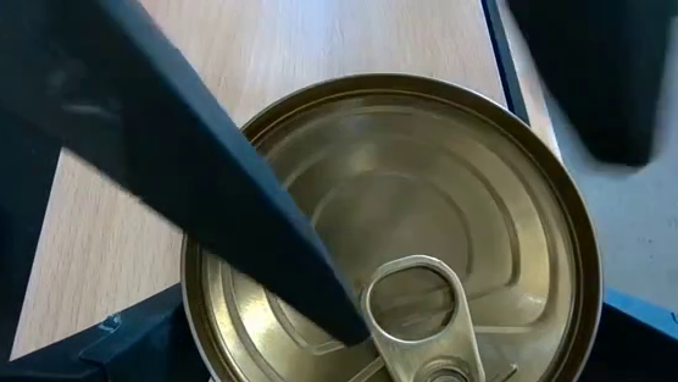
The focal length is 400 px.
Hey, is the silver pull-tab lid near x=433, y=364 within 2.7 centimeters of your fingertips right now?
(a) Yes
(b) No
(b) No
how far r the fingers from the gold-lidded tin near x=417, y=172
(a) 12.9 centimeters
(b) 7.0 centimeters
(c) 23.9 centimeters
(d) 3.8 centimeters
(d) 3.8 centimeters
